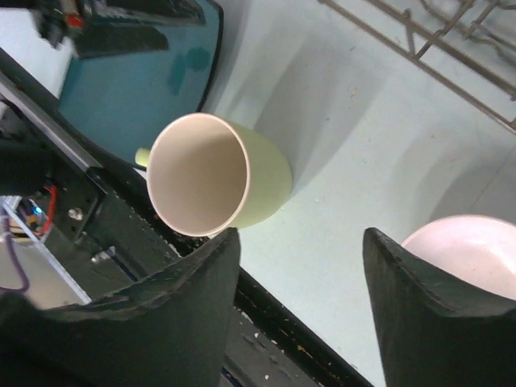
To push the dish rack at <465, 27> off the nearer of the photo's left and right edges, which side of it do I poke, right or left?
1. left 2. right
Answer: 1
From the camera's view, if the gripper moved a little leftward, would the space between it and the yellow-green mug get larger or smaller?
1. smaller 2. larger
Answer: 1
